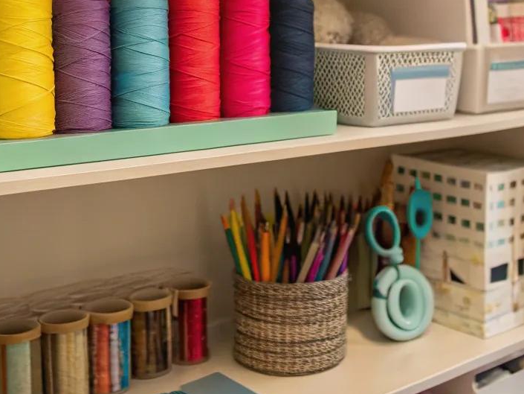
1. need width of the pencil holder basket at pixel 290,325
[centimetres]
About 11.7 cm.
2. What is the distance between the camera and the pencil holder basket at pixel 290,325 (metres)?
Approximately 1.711 m.
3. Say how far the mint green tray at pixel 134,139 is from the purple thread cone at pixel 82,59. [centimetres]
10.1 cm or so.
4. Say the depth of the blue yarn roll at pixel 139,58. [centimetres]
The blue yarn roll at pixel 139,58 sits about 143.7 cm away.
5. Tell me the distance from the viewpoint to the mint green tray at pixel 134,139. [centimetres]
Close to 141.7 cm.
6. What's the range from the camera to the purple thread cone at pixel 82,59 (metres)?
About 1.402 m.
